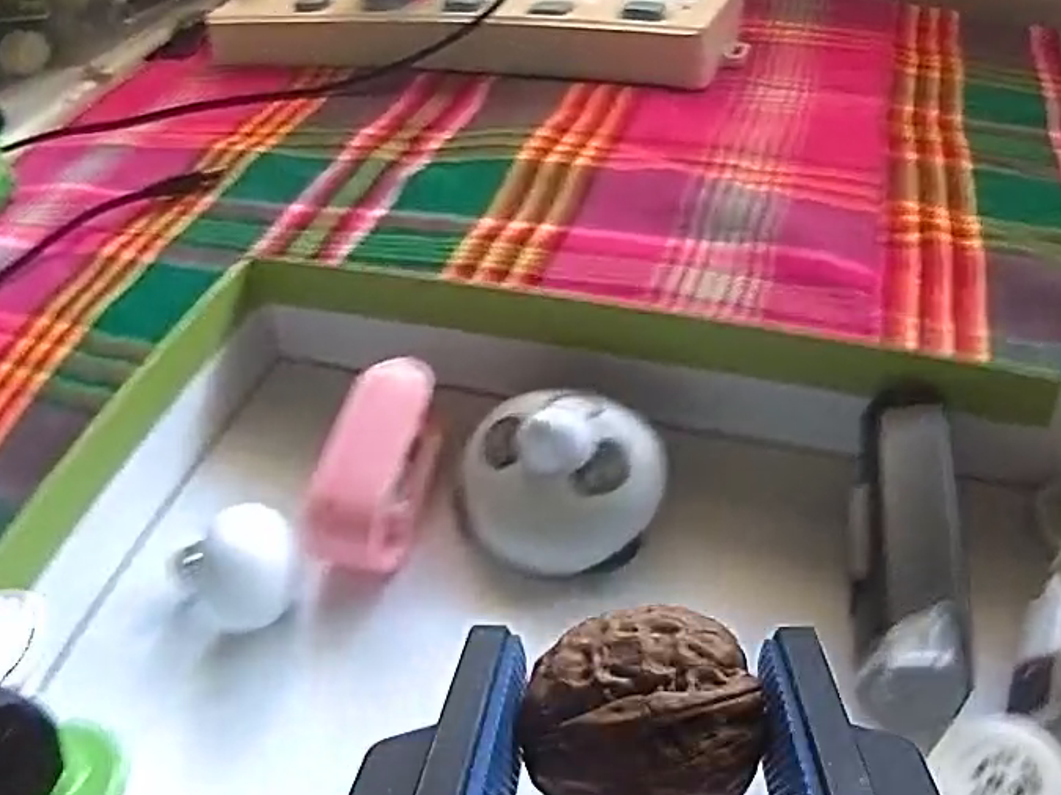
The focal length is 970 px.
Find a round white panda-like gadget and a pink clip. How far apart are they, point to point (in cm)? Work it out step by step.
Round white panda-like gadget: at (565, 481), depth ≈ 20.0 cm
Pink clip: at (373, 468), depth ≈ 19.9 cm
Difference in the image plane ≈ 4.1 cm
Depth difference = 20.0 - 19.9 = 0.1 cm
Distance = √(difference in the image plane² + depth difference²) = √(4.1² + 0.1²) = 4.1 cm
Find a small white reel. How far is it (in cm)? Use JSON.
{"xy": [1002, 775], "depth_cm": 14.7}
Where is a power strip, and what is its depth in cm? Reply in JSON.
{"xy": [560, 46], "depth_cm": 38.0}
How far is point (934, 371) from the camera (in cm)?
20.0
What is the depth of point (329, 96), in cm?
39.7
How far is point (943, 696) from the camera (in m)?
0.162
